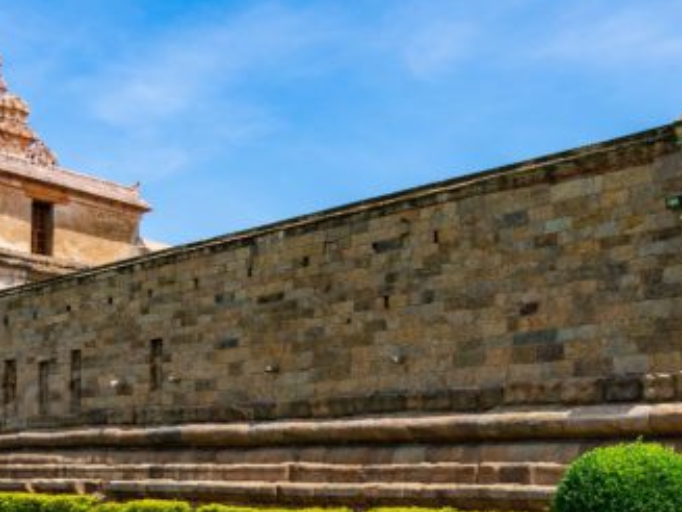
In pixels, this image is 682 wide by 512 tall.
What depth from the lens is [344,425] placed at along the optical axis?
1680cm

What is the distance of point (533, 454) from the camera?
46.2ft

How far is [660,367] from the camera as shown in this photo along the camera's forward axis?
43.0ft

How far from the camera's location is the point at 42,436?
23391 millimetres

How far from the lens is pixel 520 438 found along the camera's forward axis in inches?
567

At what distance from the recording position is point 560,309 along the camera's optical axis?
1443 centimetres

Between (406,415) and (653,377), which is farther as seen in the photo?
(406,415)

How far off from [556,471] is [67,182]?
27.7m

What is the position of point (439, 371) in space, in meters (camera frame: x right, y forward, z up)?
(1.51, 15.82, -1.75)

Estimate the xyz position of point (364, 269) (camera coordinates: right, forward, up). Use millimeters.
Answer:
(418, 17260, -241)

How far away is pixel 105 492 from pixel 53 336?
457 centimetres

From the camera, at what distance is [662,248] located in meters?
13.4

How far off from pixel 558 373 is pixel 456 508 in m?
2.36

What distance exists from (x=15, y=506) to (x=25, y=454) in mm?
5981

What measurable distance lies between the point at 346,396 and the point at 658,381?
5690 millimetres

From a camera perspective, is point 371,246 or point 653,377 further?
point 371,246

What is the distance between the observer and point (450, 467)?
14887 mm

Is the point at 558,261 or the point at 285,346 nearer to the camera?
the point at 558,261

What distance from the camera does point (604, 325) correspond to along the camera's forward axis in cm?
1387

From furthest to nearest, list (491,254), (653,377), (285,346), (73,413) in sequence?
1. (73,413)
2. (285,346)
3. (491,254)
4. (653,377)

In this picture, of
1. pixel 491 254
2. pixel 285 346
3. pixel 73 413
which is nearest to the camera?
pixel 491 254

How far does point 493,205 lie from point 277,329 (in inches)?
193

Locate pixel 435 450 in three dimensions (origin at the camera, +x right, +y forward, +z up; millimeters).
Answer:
(1413, 15455, -2877)
